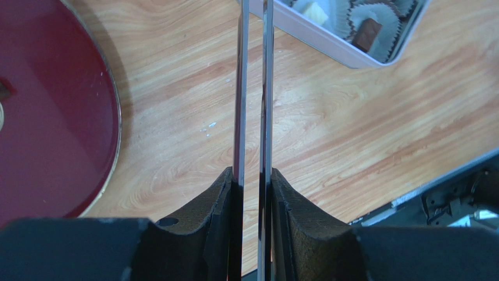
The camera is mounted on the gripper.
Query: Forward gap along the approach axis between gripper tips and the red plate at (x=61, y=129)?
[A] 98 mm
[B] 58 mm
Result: [A] 98 mm
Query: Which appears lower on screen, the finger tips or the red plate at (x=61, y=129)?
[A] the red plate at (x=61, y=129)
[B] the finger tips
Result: [B] the finger tips
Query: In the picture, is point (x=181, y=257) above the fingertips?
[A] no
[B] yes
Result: [A] no
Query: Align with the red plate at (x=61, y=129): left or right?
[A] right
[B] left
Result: [B] left
